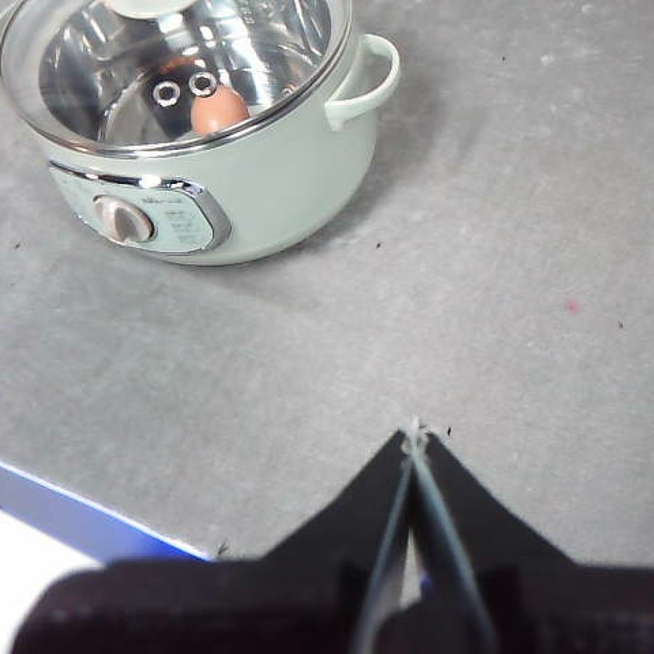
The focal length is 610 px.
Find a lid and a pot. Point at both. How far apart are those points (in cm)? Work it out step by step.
Lid: at (111, 68), depth ≈ 46.1 cm
Pot: at (233, 176), depth ≈ 38.9 cm
Gap across the image ≈ 14.9 cm
Depth gap = 46.1 − 38.9 = 7.2 cm
Total distance = √(gap across the image² + depth gap²) = √(14.9² + 7.2²) = 16.5 cm
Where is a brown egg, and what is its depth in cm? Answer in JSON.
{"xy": [218, 113], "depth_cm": 46.8}
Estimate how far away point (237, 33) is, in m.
0.494
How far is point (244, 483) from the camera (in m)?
0.404
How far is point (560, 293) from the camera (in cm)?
45.7
